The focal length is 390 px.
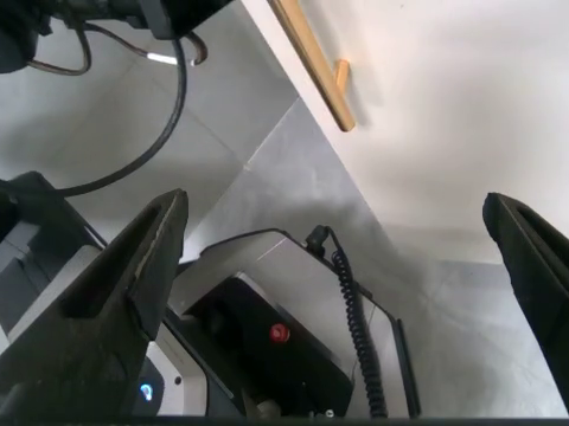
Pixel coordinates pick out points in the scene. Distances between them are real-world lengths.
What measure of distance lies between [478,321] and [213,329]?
50.3 cm

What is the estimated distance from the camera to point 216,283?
82.2 cm

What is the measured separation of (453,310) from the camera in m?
0.707

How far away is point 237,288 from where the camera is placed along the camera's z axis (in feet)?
2.623

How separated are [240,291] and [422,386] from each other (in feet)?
1.291

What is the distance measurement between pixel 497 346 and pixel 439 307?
0.116 meters

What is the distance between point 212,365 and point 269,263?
257 mm

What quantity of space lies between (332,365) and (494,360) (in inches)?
11.21

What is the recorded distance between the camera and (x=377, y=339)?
717 mm

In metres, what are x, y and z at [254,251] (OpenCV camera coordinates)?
(-0.062, 0.081, 0.819)

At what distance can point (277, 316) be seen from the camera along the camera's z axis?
0.755 meters

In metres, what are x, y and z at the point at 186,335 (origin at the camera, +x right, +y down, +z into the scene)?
(-0.150, 0.190, 0.610)

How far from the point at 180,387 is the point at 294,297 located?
303 mm

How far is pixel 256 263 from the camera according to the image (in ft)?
2.661

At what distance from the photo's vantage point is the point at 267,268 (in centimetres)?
80.1

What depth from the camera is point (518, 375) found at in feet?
2.063

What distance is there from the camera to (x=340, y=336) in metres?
0.721

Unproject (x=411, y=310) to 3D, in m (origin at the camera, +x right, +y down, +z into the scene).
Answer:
(0.251, 0.193, 0.747)
